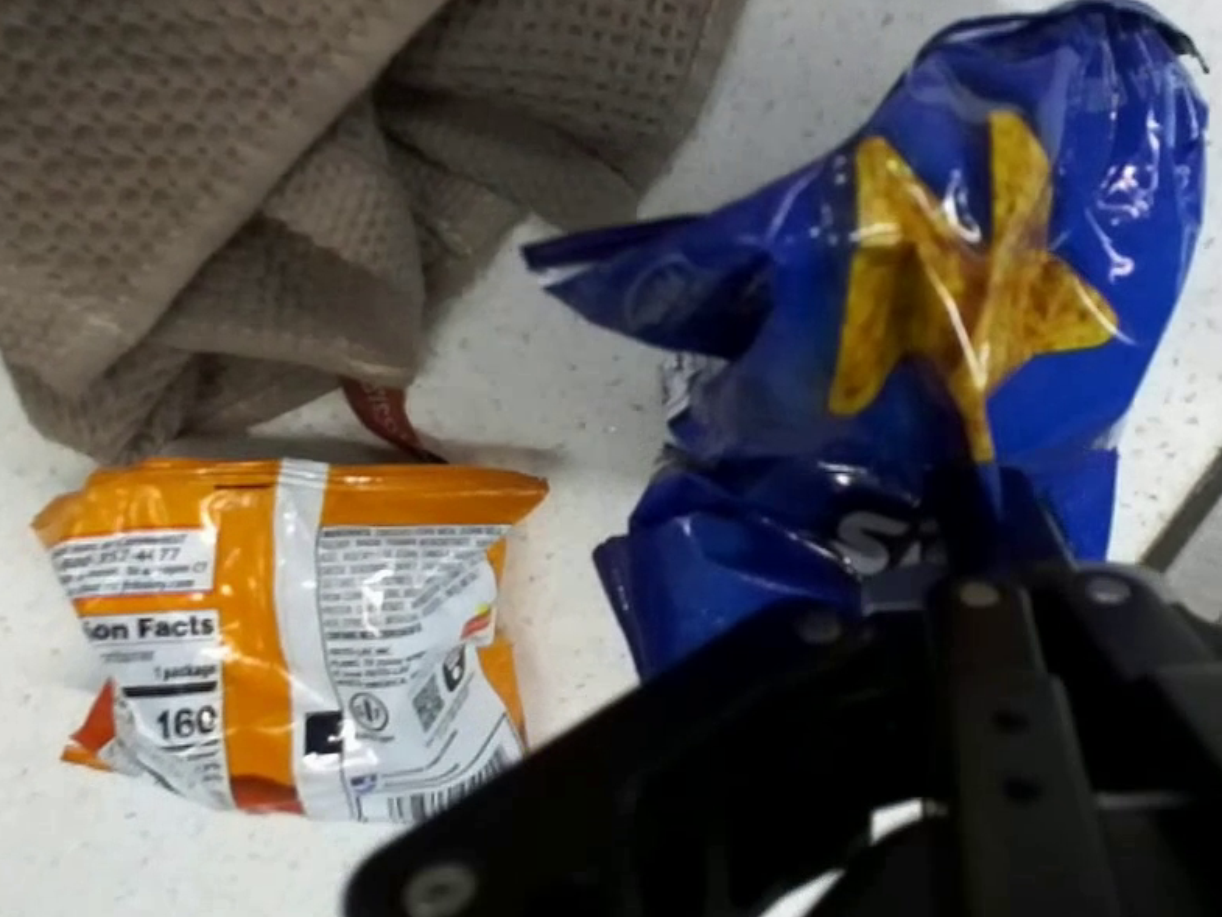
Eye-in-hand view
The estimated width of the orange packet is 100 millimetres.
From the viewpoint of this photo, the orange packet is 259 millimetres away.
